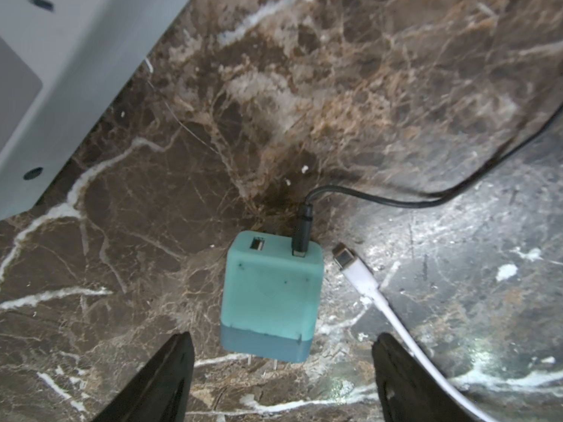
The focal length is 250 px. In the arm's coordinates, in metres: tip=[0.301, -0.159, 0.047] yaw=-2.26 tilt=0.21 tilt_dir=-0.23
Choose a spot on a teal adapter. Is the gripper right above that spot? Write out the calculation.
Teal adapter: at (272, 295)
Spot straight below the gripper: (283, 325)
Offset right in the picture ≈ -0.005 m
Offset up in the picture ≈ 0.013 m
Picture right, in the arm's axes = (cos(yaw), sin(yaw)) = (cos(-2.26), sin(-2.26)) = (-0.636, -0.772)
Picture up, in the arm's axes = (-sin(yaw), cos(yaw)) = (0.772, -0.636)
Move = offset right × picture right + offset up × picture up = -0.005 × (-0.636, -0.772) + 0.013 × (0.772, -0.636) = (0.013, -0.004) m
Goal = tip + move = (0.301, -0.159) + (0.013, -0.004) = (0.314, -0.163) m
Distance to move = √(0.013² + (-0.004)²) = 0.014 m
Lined up (within 0.02 m)? 0.014 < 0.02, so yes
